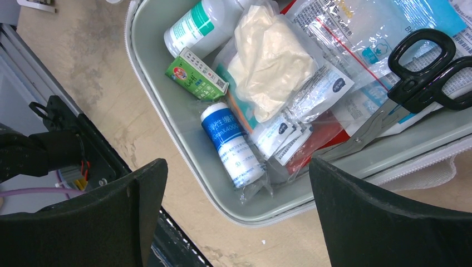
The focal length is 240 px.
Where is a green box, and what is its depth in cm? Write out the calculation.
Location: (189, 72)
Opposite edges: (175, 60), (220, 97)
Apparent size = sqrt((220 - 175)^2 + (97 - 60)^2) = 58 px
Physical size: about 5.5 cm
Distance from the camera = focal length * physical size / apparent size = 240 * 5.5 / 58 = 22.8 cm
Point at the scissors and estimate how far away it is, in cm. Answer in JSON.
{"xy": [417, 91], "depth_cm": 16.8}
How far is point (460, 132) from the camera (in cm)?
13.7
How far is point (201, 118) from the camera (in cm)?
24.2
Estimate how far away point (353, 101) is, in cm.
19.8
